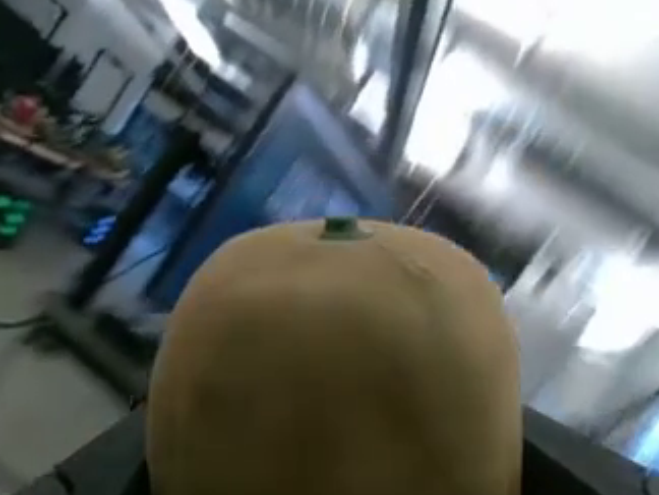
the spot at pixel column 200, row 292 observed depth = 3.1 inches
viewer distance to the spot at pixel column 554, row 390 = 162.4 inches
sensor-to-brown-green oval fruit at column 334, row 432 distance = 2.8 inches
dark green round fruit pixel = dark green round fruit not found
